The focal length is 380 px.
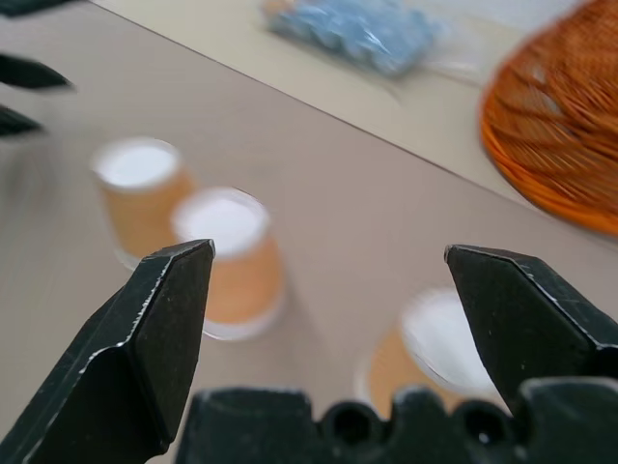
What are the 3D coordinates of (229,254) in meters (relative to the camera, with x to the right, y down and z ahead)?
(-0.041, 0.014, 0.211)

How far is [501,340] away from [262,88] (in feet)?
1.397

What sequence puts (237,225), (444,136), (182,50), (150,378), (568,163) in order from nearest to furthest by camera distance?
(150,378) → (237,225) → (568,163) → (444,136) → (182,50)

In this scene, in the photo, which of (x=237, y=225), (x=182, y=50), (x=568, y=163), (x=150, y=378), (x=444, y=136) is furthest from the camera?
(x=182, y=50)

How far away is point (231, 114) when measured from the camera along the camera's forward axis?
41.4 cm

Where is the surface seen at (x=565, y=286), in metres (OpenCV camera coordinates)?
(0.047, 0.011, 0.069)

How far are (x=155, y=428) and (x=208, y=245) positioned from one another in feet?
0.154

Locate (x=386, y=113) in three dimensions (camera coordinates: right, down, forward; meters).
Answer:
(0.092, -0.128, 0.424)

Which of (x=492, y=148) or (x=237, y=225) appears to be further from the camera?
(x=492, y=148)

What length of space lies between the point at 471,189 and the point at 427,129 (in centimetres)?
9.4

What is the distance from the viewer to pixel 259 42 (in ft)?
1.723

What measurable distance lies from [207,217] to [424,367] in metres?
0.137

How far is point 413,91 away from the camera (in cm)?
45.7

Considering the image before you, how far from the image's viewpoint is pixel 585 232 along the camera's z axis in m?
0.318

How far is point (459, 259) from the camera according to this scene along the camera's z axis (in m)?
0.096

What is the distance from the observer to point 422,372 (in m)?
0.155

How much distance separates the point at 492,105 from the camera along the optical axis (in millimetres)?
364

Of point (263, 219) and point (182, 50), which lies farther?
point (182, 50)

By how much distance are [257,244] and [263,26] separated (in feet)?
1.490

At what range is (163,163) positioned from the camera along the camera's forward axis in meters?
0.242

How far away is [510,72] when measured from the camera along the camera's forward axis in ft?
1.112

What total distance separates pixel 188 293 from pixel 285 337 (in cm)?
18.0

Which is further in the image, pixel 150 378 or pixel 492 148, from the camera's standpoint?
pixel 492 148
